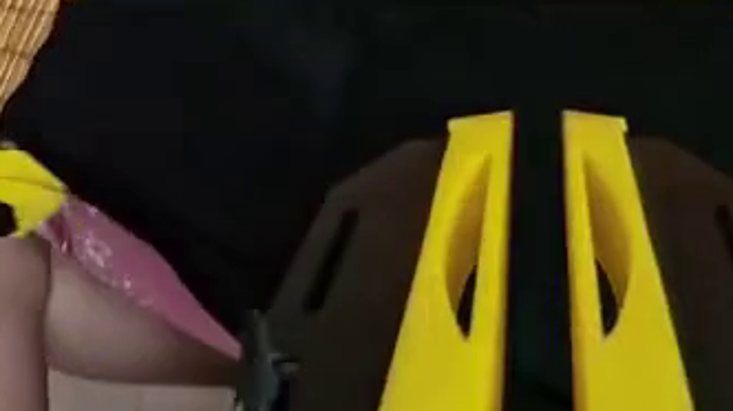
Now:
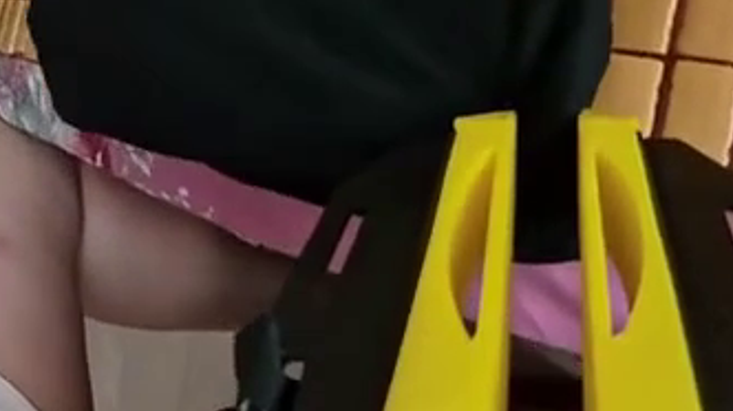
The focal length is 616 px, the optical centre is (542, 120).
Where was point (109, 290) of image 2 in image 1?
[70, 347]
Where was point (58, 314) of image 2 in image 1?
[27, 367]
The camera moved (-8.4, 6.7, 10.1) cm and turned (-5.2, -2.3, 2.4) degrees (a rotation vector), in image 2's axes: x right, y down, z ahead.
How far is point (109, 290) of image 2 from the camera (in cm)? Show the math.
In image 1: (70, 347)
Lens distortion: too large to triangulate
Estimated depth ≈ 59.1 cm
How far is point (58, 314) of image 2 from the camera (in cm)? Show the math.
In image 1: (27, 367)
Lens distortion: too large to triangulate
Estimated depth ≈ 42.9 cm
